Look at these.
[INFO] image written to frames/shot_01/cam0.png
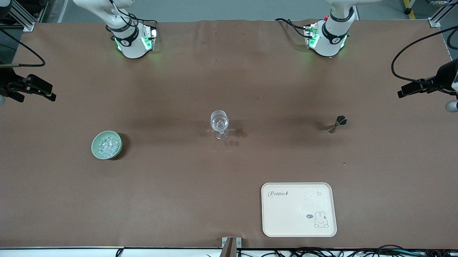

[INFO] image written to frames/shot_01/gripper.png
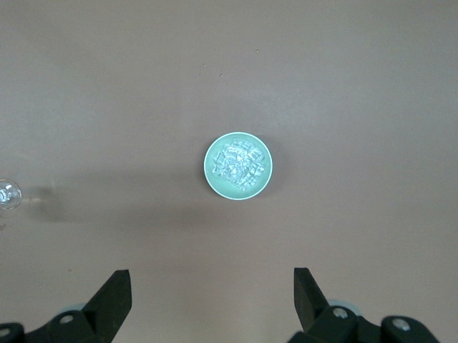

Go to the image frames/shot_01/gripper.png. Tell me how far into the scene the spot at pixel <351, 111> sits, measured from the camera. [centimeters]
57.3 cm.
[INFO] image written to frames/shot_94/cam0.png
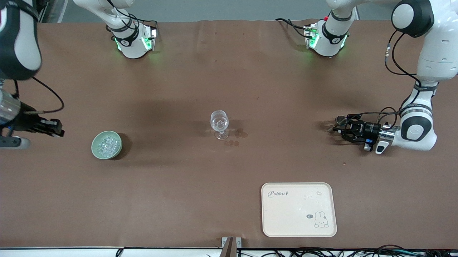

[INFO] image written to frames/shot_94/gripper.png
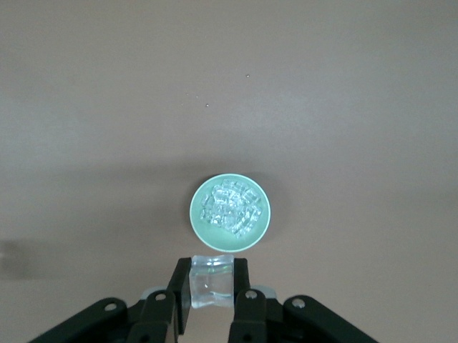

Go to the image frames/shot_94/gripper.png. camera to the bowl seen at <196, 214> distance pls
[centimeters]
46.8 cm.
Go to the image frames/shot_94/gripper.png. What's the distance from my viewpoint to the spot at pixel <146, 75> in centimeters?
48.4 cm.
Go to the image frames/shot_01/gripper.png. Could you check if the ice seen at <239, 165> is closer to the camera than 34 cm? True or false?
False.
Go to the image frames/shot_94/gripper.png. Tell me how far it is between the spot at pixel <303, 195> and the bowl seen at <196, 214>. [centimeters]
19.6 cm.
